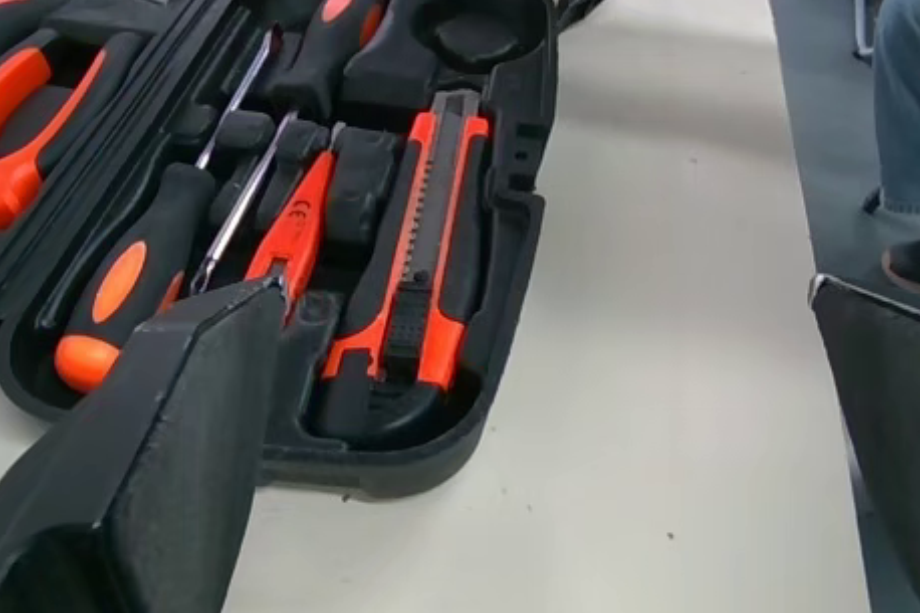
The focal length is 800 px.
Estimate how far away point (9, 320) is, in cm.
21.9
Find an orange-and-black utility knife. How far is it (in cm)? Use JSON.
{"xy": [392, 360], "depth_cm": 22.5}
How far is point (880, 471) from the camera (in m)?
0.088
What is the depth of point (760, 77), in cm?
35.4
